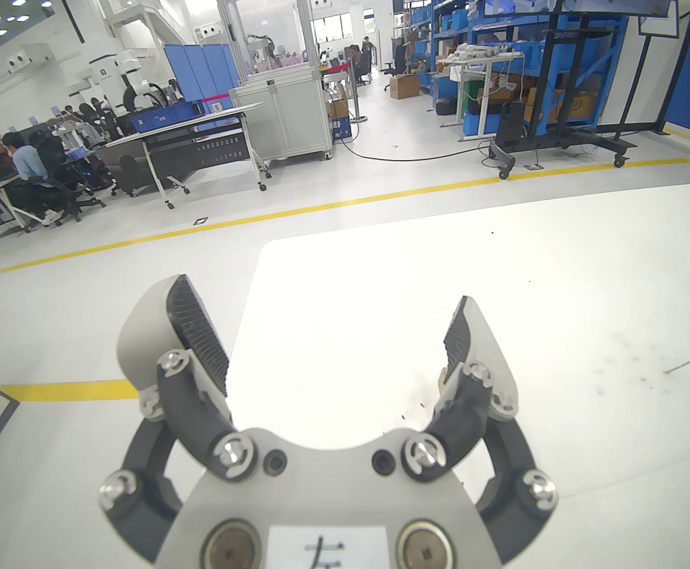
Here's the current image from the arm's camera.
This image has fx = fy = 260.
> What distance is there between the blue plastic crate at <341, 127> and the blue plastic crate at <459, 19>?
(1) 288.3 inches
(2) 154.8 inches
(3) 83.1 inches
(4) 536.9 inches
(3)
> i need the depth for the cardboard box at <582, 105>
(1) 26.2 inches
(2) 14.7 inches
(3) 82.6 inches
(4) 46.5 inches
(3)
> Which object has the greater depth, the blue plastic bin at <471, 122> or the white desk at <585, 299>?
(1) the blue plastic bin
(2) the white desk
(1)
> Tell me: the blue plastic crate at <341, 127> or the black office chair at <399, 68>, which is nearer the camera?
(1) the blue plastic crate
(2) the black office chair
(1)
